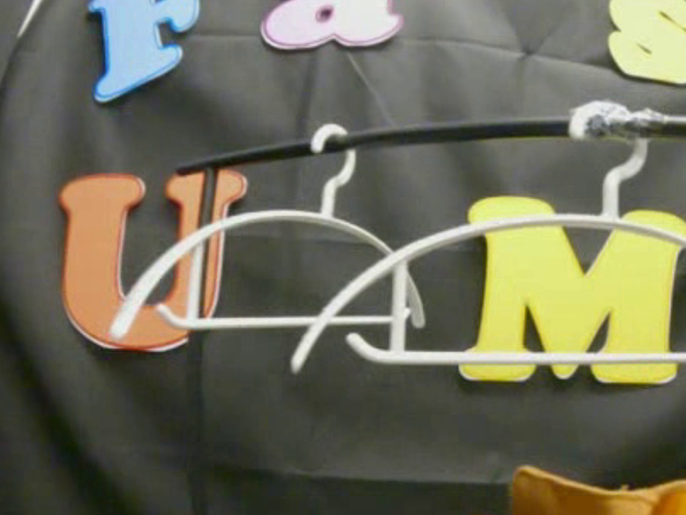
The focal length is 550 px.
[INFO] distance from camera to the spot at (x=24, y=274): 0.74 meters
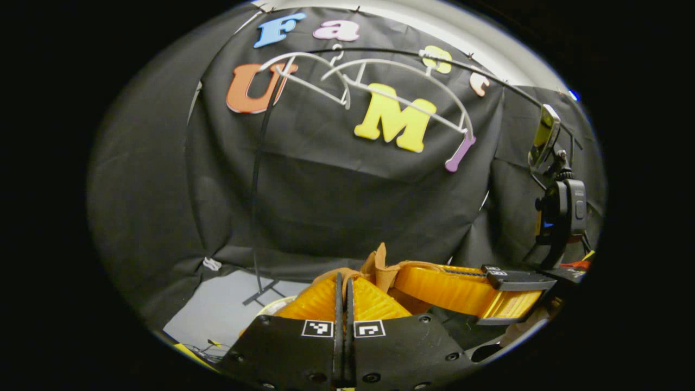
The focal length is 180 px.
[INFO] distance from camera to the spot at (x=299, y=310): 0.08 meters
